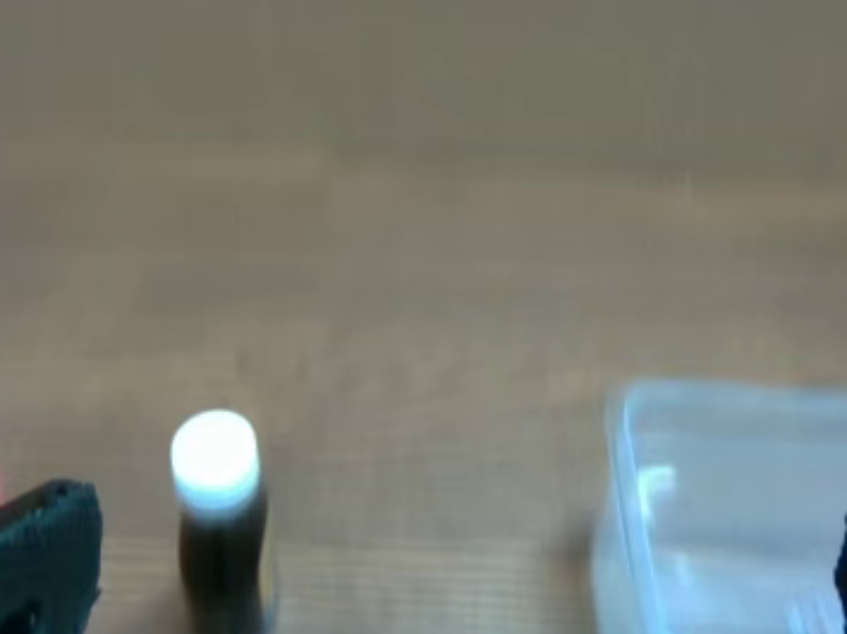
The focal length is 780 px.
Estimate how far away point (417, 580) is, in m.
0.361
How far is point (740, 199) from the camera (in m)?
0.666
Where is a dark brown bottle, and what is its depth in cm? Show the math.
Position in the image: (216, 467)
Endpoints: (180, 537), (263, 531)
Apparent size = √((263 - 180)² + (537 - 531)²) = 83 px
Physical size ≈ 3.0 cm
Depth = focal length · physical size / apparent size = 780 · 3.0 / 83 = 28.2 cm
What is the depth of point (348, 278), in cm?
53.0
